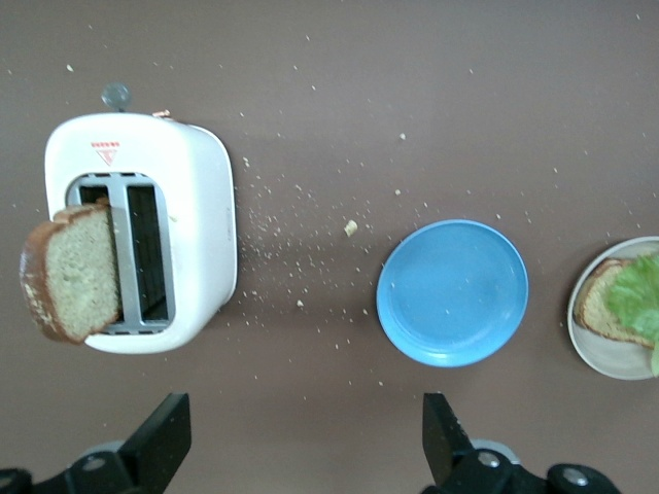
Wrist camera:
Starting from the middle of the photo, should the arm slide right or left to touch the toaster?
[a] left
[b] right
-> a
The toaster lands on which side, right or left, if the image is flipped top-to-bottom?
[a] left
[b] right
-> a
